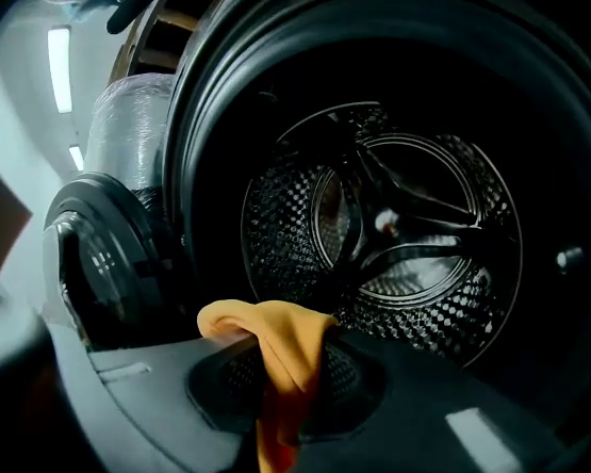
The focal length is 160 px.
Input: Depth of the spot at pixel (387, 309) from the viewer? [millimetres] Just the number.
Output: 439
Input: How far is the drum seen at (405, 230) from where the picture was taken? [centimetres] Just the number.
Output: 41.1
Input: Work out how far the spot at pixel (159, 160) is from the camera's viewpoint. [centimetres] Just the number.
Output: 33.8
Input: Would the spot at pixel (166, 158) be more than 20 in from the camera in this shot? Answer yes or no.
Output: No.
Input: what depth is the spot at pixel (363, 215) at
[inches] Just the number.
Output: 18.6
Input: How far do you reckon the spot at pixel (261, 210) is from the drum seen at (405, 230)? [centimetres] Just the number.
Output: 40.3
